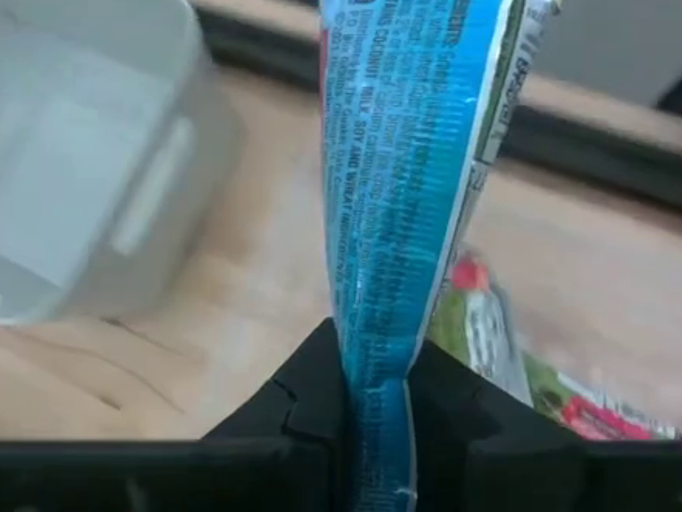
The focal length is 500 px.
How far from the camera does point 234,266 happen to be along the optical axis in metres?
0.254

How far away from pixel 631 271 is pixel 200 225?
21.0cm

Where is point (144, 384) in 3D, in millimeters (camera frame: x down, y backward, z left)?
(65, -250, 101)

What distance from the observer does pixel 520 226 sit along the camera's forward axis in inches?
9.66

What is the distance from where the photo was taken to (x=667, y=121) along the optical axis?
0.244 m

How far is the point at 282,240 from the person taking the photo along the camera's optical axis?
0.254 meters

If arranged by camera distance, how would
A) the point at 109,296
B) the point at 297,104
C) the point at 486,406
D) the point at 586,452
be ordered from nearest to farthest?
the point at 586,452, the point at 486,406, the point at 109,296, the point at 297,104

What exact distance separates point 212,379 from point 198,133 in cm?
11.8

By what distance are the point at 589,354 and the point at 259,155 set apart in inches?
7.35

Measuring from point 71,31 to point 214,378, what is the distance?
20.8 cm

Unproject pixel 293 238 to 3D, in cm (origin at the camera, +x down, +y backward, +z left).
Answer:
(-0.9, -25.3, 2.5)

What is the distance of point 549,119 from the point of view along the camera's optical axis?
0.821 feet

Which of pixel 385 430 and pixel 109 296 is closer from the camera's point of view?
pixel 385 430

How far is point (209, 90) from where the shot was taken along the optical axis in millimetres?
215

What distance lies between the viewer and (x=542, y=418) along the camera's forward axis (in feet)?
0.218

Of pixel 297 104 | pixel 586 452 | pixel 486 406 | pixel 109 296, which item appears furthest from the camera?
pixel 297 104

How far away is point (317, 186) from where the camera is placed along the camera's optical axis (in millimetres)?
258

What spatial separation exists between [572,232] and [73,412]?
0.860 ft

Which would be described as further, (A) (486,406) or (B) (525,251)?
(B) (525,251)

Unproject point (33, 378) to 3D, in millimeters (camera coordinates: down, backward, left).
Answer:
(65, -256, 164)

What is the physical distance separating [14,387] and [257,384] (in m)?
0.134

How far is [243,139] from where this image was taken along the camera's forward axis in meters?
0.268

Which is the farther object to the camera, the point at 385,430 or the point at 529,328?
the point at 529,328
